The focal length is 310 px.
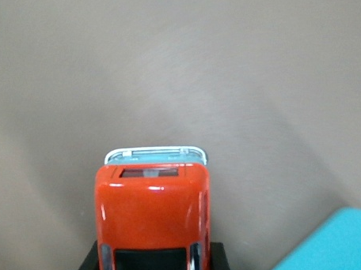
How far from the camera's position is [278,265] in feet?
0.763

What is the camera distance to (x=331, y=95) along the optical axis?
0.243m

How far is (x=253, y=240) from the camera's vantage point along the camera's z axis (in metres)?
0.238

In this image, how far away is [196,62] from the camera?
0.244 meters

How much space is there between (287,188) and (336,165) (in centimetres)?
4.3

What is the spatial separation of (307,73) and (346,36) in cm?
4.3

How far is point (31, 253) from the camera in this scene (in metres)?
0.237

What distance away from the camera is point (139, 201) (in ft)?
0.364

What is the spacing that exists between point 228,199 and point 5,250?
0.180 metres

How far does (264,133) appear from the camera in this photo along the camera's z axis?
24.1 centimetres

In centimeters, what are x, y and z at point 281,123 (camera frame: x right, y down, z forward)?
(8.0, -0.9, 24.2)

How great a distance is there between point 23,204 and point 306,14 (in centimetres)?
27.1

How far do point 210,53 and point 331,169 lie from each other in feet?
0.435

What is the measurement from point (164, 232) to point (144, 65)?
16.1 cm

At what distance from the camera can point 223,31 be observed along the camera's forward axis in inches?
9.63

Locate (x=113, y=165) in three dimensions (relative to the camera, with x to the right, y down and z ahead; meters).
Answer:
(-0.027, 0.013, 0.122)

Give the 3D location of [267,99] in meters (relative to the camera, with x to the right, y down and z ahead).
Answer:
(0.068, -0.028, 0.242)

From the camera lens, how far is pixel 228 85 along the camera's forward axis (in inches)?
9.56
